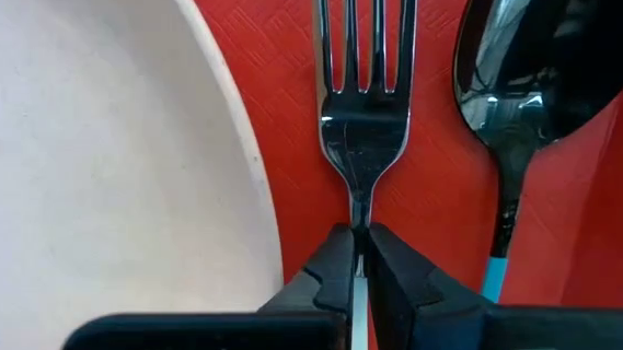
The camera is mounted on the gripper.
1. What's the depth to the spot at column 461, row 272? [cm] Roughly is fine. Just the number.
11
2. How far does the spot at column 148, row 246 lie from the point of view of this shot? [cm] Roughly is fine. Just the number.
12
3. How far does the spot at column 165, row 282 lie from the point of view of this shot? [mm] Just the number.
128
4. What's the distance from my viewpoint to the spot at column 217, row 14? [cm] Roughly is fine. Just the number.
10
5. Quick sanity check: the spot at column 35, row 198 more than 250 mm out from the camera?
no
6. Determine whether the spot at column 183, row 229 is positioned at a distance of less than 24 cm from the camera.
yes
